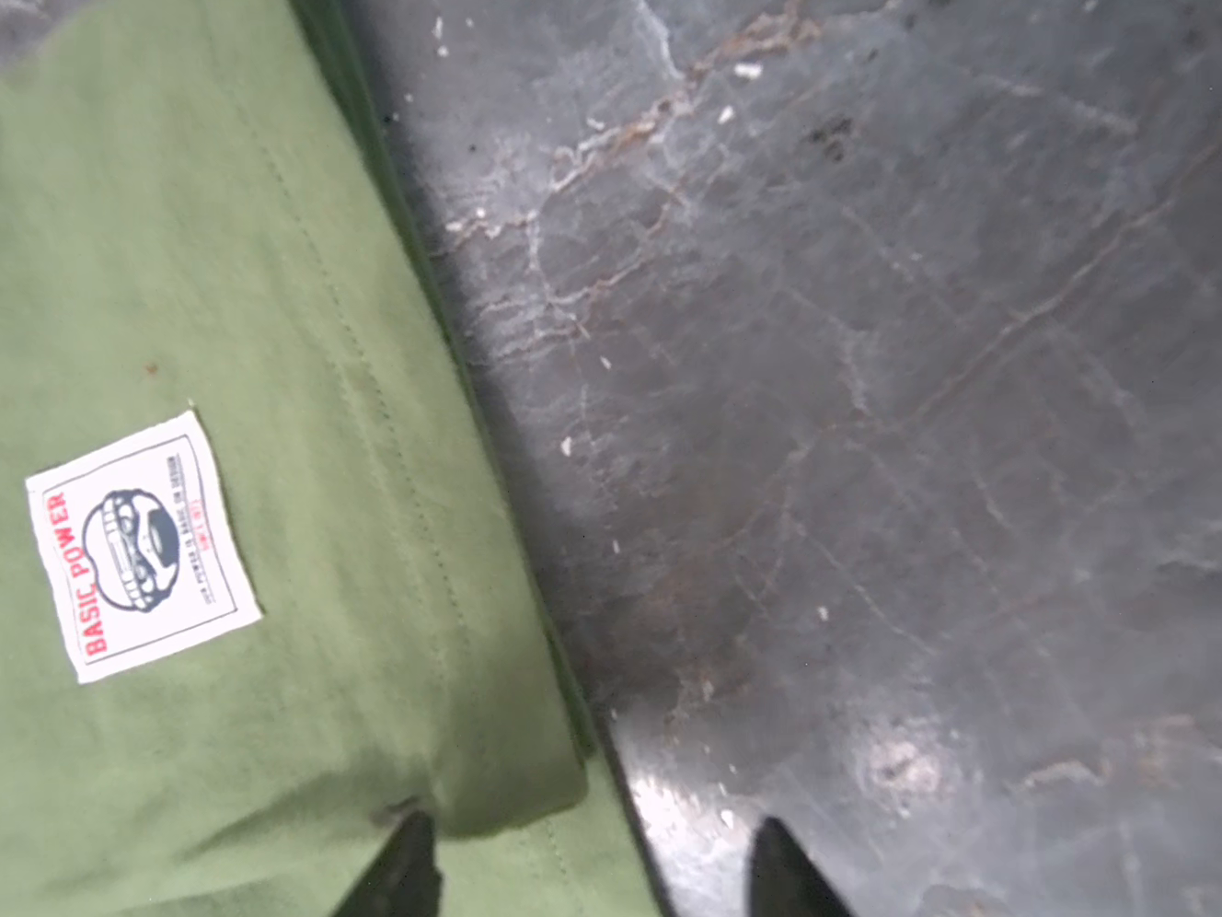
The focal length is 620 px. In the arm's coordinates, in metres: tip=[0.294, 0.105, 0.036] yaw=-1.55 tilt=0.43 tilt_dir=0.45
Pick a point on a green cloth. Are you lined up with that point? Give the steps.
Green cloth: pixel (36, 320)
Where the gripper would land: (619, 755)
Offset right in the image ≈ -0.107 m
Offset up in the image ≈ 0.078 m
Image right, in the arm's axes = (cos(yaw), sin(yaw)) = (cos(-1.55), sin(-1.55)) = (0.021, -1.000)
Image up, in the arm's axes = (-sin(yaw), cos(yaw)) = (1.000, 0.021)
Move = offset right * image right + offset up * image up = -0.107 * (0.021, -1.000) + 0.078 * (1.000, 0.021) = (0.076, 0.109) m
New position = tip + move = (0.294, 0.105) + (0.076, 0.109) = (0.370, 0.214) m
Length of the move = sqrt(0.076^2 + 0.109^2) = 0.133 m
Lined up (within 0.02 m)? 0.133 >= 0.02, so no
